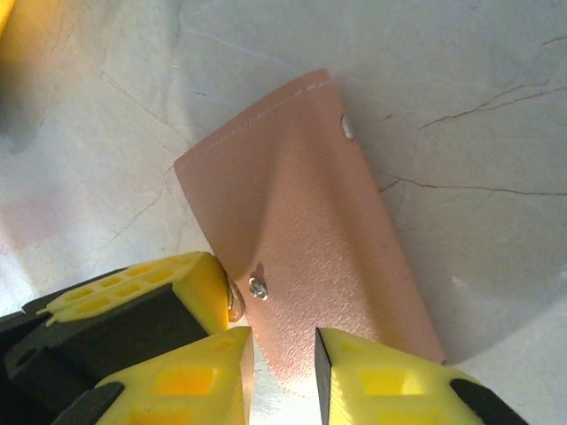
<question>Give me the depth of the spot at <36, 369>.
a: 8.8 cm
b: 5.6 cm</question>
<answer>a: 8.8 cm</answer>
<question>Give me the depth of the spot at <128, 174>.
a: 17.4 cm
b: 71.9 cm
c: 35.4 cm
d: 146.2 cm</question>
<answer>a: 17.4 cm</answer>
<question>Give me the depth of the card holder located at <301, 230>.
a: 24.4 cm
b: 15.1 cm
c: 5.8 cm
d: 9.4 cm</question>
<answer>d: 9.4 cm</answer>
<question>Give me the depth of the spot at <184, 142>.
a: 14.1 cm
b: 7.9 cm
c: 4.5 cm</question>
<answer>a: 14.1 cm</answer>
